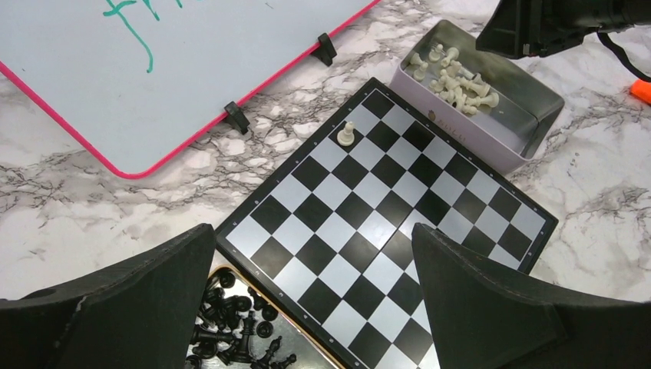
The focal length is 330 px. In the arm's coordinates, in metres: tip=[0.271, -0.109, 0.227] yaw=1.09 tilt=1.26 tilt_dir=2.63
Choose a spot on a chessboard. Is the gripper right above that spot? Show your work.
Chessboard: pixel (315, 236)
Where the gripper would land: (298, 282)
Offset right in the image ≈ 0.016 m
Offset up in the image ≈ 0.047 m
Image right, in the arm's axes = (cos(yaw), sin(yaw)) = (cos(1.09), sin(1.09)) = (0.462, 0.887)
Image up, in the arm's axes = (-sin(yaw), cos(yaw)) = (-0.887, 0.462)
Move = offset right × image right + offset up × image up = 0.016 × (0.462, 0.887) + 0.047 × (-0.887, 0.462) = (-0.034, 0.036) m
Goal = tip + move = (0.271, -0.109) + (-0.034, 0.036) = (0.237, -0.073) m
Distance to move = √((-0.034)² + 0.036²) = 0.050 m
Lined up (within 0.02 m)? 0.050 ≥ 0.02, so no
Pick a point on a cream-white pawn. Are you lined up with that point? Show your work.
Cream-white pawn: pixel (345, 136)
Where the gripper would land: (298, 282)
Offset right in the image ≈ 0.047 m
Offset up in the image ≈ 0.161 m
Image right, in the arm's axes = (cos(yaw), sin(yaw)) = (cos(1.09), sin(1.09)) = (0.462, 0.887)
Image up, in the arm's axes = (-sin(yaw), cos(yaw)) = (-0.887, 0.462)
Move = offset right × image right + offset up × image up = 0.047 × (0.462, 0.887) + 0.161 × (-0.887, 0.462) = (-0.121, 0.116) m
Goal = tip + move = (0.271, -0.109) + (-0.121, 0.116) = (0.150, 0.007) m
Distance to move = √((-0.121)² + 0.116²) = 0.168 m
Lined up (within 0.02 m)? 0.168 ≥ 0.02, so no
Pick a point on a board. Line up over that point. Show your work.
Board: pixel (134, 68)
Where the gripper would land: (298, 282)
Offset right in the image ≈ -0.161 m
Offset up in the image ≈ 0.180 m
Image right, in the arm's axes = (cos(yaw), sin(yaw)) = (cos(1.09), sin(1.09)) = (0.462, 0.887)
Image up, in the arm's axes = (-sin(yaw), cos(yaw)) = (-0.887, 0.462)
Move = offset right × image right + offset up × image up = -0.161 × (0.462, 0.887) + 0.180 × (-0.887, 0.462) = (-0.234, -0.060) m
Goal = tip + move = (0.271, -0.109) + (-0.234, -0.060) = (0.037, -0.169) m
Distance to move = √((-0.234)² + (-0.060)²) = 0.242 m
Lined up before moving (within 0.02 m)? 0.242 ≥ 0.02, so no
